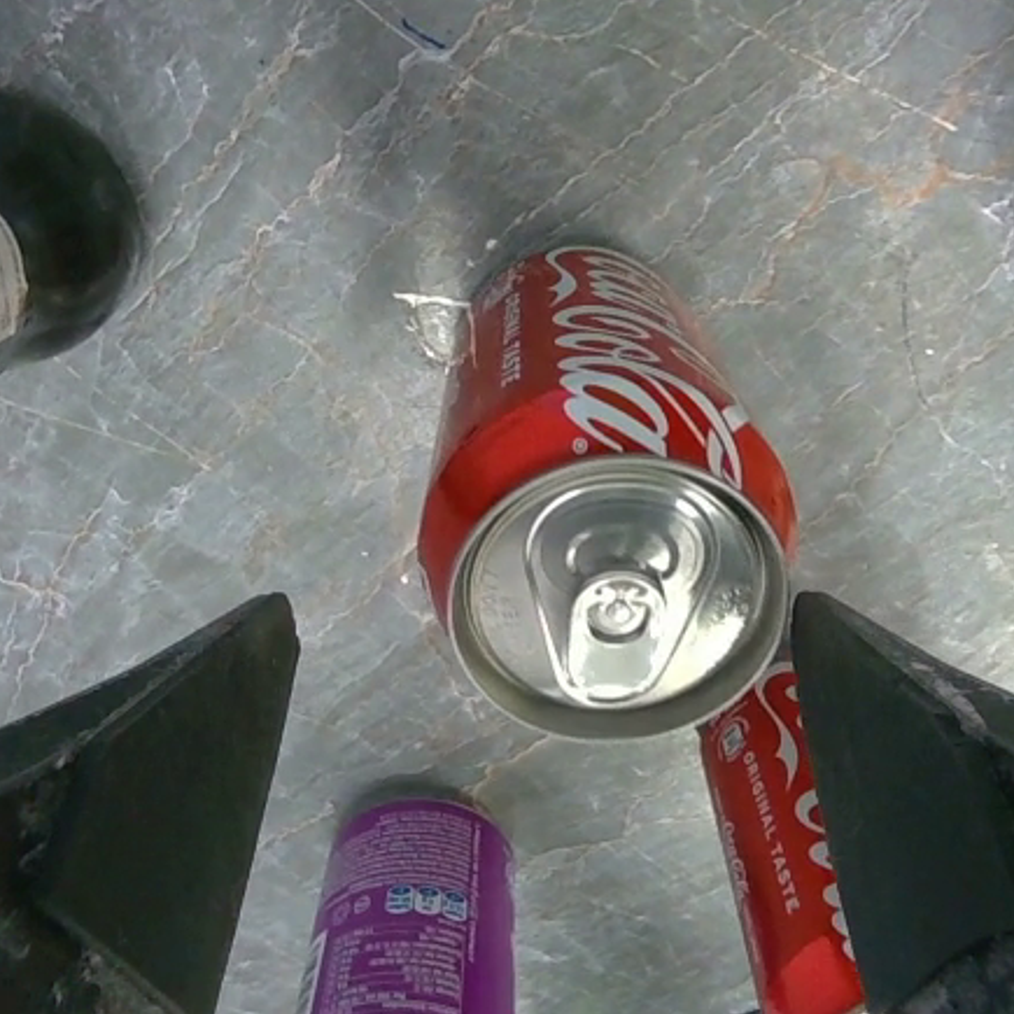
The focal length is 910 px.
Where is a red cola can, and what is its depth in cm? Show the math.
Position in the image: (609, 527)
Edges: (435, 462), (794, 534)
Size in pixels = sqrt((794 - 435)**2 + (534 - 462)**2) = 366 px
Actual size ~ 5.8 cm
Depth = focal length * actual size / size in pixels = 910 * 5.8 / 366 = 14.4 cm
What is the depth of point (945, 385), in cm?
25.2
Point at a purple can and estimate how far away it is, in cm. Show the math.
Position in the image: (411, 942)
Edges: (315, 921), (513, 921)
Size in pixels = 513 - 315 = 198 px
Actual size ~ 6.1 cm
Depth = focal length * actual size / size in pixels = 910 * 6.1 / 198 = 28.0 cm
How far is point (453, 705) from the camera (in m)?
0.30
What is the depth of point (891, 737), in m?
0.10
